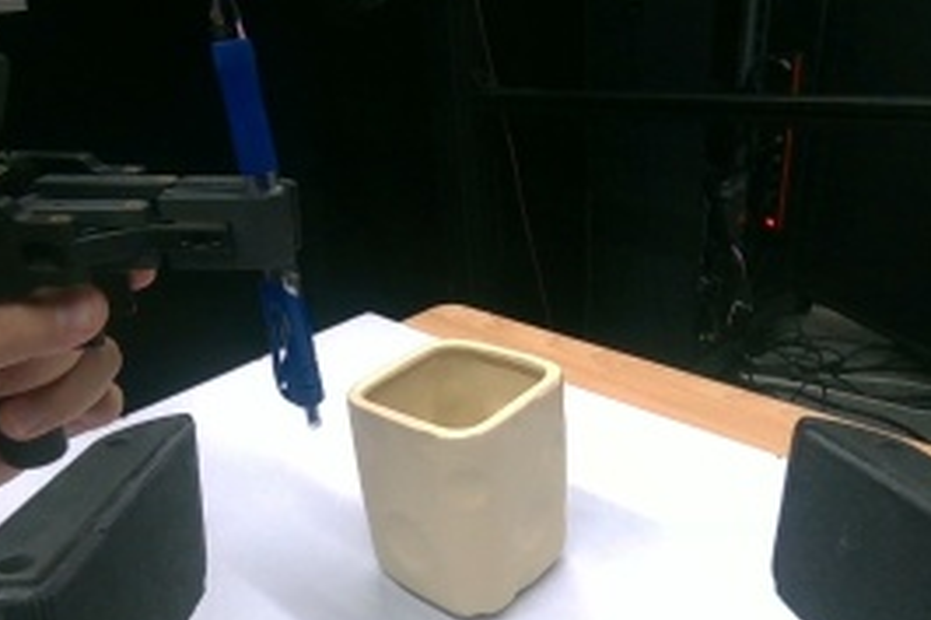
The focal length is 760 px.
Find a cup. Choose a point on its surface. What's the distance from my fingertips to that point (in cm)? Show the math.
Where the fingertips would meet: pixel (466, 453), depth ≈ 11.2 cm
Cup: pixel (467, 481), depth ≈ 32.1 cm
Forward = object depth - fingertip depth = 32.1 - 11.2 = 20.9 cm
Right of the fingertips ≈ 1.7 cm
Down from the fingertips ≈ 2.4 cm
Distance = √(forward² + right² + down²) = √(20.9² + 1.7² + 2.4²) = 21.1 cm
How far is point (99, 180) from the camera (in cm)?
26.3
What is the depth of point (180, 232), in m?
0.237
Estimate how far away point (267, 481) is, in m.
0.494
